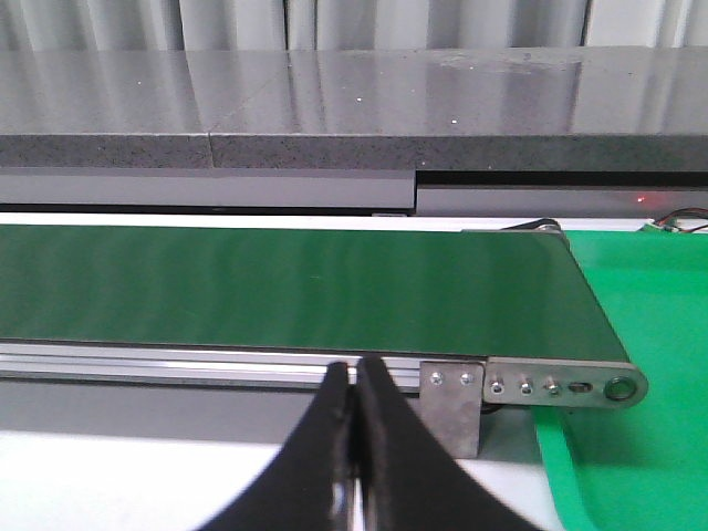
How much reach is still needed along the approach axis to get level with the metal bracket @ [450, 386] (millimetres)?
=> 140 mm or so.
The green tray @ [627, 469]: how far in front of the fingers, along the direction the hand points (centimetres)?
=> Something like 13.2 cm.
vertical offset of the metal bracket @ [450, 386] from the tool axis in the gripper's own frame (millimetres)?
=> You'd move 92 mm down.
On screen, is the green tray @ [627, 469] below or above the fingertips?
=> In the photo, the green tray @ [627, 469] is below the fingertips.
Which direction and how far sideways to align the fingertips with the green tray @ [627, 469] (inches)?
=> Probably 5.7 in to the right.
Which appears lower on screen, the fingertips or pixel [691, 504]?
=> Pixel [691, 504] is lower in the photo.
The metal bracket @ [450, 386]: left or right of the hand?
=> Looks like right.
